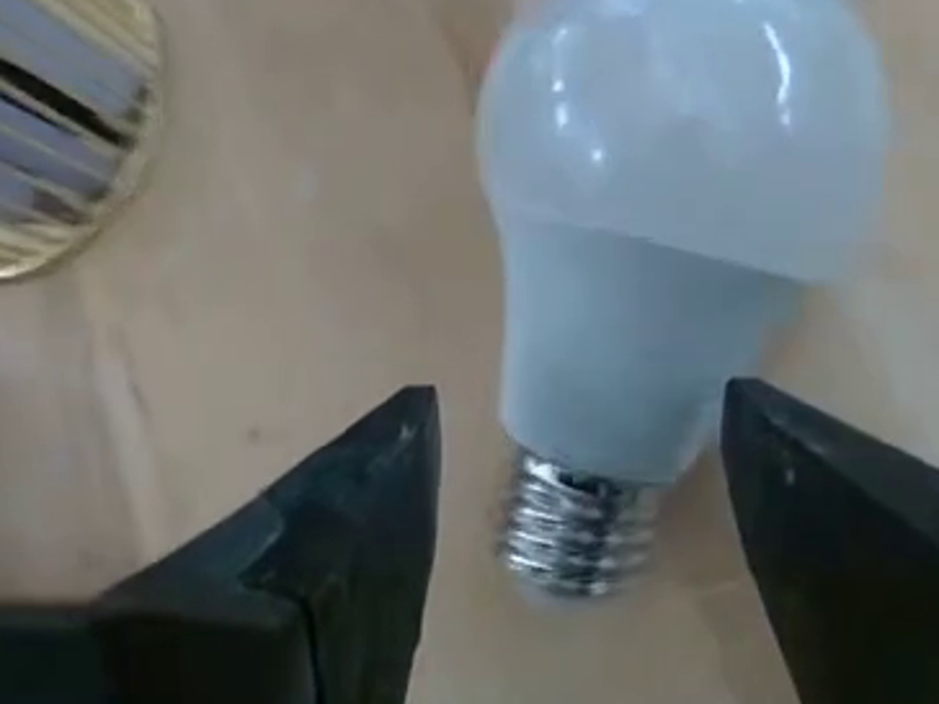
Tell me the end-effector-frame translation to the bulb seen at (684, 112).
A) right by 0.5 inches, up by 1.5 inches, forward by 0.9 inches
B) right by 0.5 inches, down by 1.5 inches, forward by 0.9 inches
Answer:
A)
